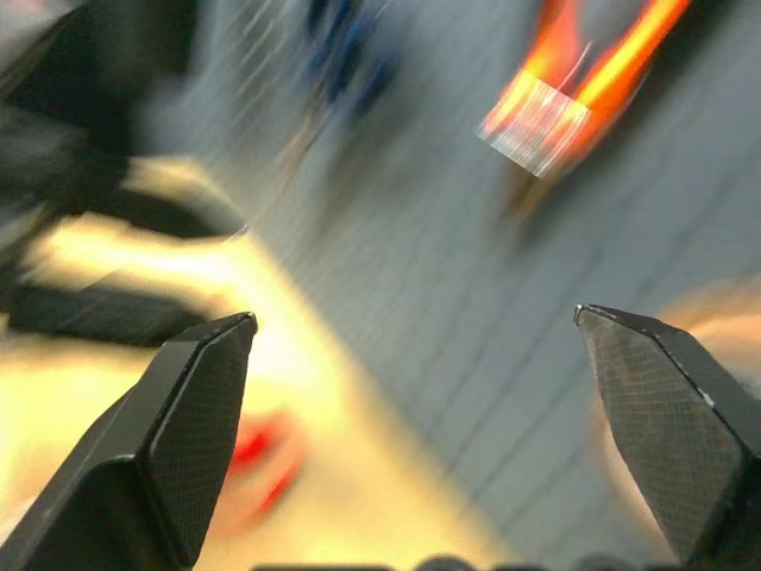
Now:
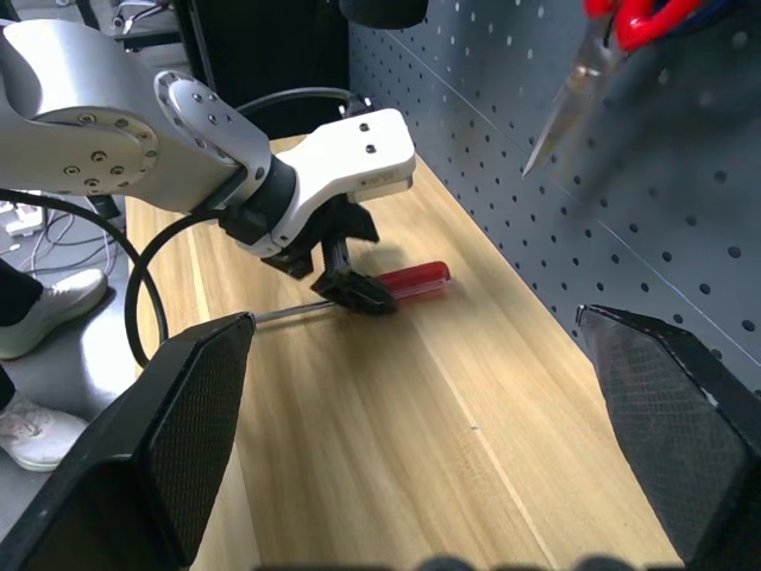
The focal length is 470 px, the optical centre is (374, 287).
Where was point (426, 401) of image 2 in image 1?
hidden
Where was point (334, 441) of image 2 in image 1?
hidden
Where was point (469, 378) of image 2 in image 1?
hidden
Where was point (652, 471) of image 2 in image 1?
on the gripper
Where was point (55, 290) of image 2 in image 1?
out of view
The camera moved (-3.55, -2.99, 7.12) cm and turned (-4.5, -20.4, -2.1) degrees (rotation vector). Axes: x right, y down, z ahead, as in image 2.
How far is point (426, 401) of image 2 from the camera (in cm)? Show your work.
Same point in image 1: hidden, so can't triangulate
Depth by eye ~ 30.3 cm
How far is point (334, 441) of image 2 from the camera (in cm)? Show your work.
Same point in image 1: hidden, so can't triangulate
Depth by eye ~ 28.5 cm
